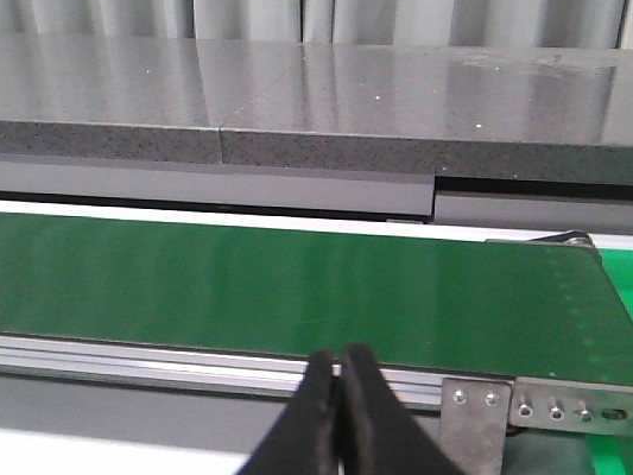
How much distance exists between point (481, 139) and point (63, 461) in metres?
0.439

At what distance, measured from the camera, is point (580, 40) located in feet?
3.599

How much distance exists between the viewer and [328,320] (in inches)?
13.41

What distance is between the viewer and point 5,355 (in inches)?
13.40

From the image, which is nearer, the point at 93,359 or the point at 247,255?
the point at 93,359

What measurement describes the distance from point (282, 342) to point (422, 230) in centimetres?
31.9

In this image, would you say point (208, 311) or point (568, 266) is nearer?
point (208, 311)

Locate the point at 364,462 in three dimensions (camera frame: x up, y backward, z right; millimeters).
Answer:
(-29, -75, 6)

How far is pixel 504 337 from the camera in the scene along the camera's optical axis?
0.322 meters

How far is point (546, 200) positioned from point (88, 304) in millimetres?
448

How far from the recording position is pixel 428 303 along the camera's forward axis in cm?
35.5

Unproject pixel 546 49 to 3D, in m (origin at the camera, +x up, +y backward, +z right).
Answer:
(0.348, -1.073, 0.426)

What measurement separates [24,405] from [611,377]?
34.9 centimetres

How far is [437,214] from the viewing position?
623 mm

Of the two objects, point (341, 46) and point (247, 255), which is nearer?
point (247, 255)

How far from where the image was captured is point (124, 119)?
0.641 m

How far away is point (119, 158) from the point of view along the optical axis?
0.637 metres

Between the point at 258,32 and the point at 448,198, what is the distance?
0.777 m

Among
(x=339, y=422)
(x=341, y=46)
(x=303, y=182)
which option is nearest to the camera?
(x=339, y=422)

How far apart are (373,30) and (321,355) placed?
1182 mm

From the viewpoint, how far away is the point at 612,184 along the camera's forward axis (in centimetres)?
56.3

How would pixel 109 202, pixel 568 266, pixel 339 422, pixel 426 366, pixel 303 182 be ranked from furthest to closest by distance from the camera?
1. pixel 109 202
2. pixel 303 182
3. pixel 568 266
4. pixel 426 366
5. pixel 339 422

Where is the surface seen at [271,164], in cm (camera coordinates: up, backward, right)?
(7.6, -61.2, -4.7)
